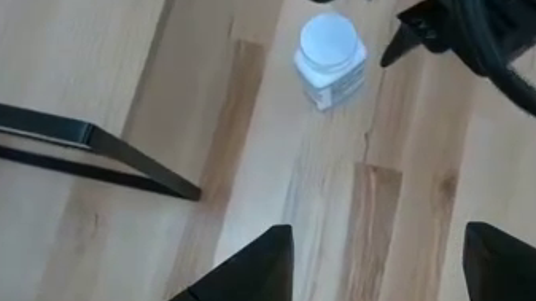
Checking alignment with the white bottle @ (331, 51): does the arm go left or right?
Options: right | left
Answer: left
How far past the fingertips, in the pointing direction, is the white bottle @ (331, 51)?
Options: 0.853 m | 0.144 m | 0.261 m | 0.472 m
Answer: 0.261 m
